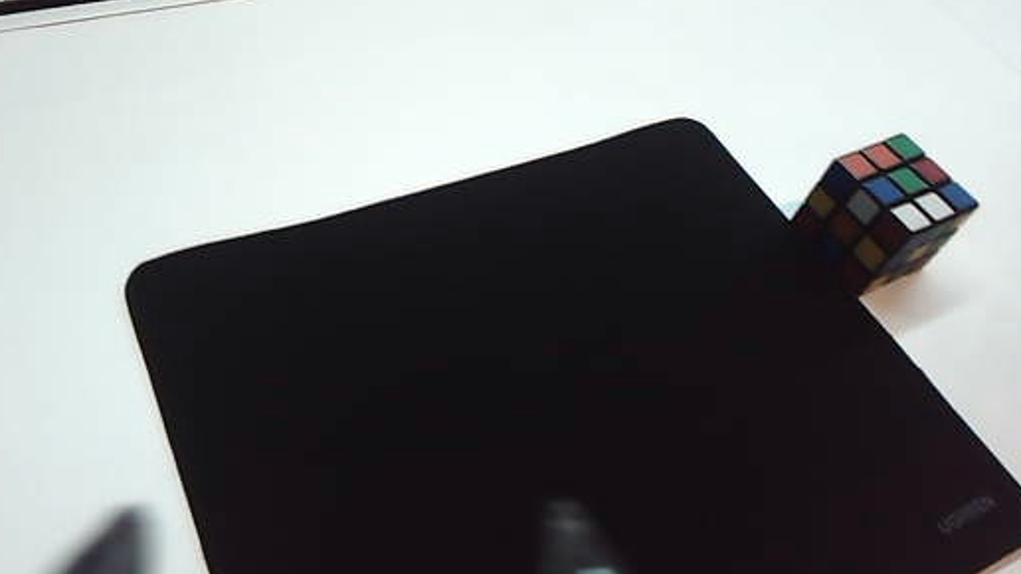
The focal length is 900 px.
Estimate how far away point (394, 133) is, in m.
0.536
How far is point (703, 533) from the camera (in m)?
0.399
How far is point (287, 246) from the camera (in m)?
0.468
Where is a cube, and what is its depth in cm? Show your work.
Position in the image: (883, 208)
Endpoints: (831, 261), (930, 161)
Span in the image = sqrt((930 - 831)^2 + (261 - 161)^2) = 141 px
Actual span ≈ 7.5 cm
Distance from the camera = focal length * actual span / span in the image = 900 * 7.5 / 141 = 47.9 cm
